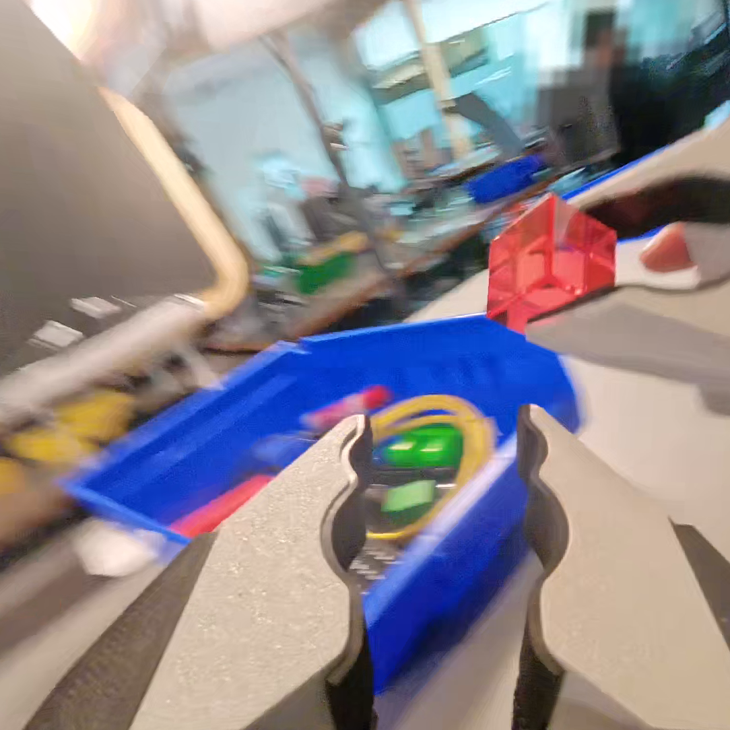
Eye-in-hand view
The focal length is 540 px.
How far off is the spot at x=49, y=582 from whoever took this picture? 0.539 m
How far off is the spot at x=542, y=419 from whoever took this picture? 0.120 m
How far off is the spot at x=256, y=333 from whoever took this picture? 2.194 m
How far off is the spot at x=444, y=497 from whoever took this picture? 0.321 m
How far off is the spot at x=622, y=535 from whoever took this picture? 0.081 m
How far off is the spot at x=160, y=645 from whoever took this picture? 0.072 m
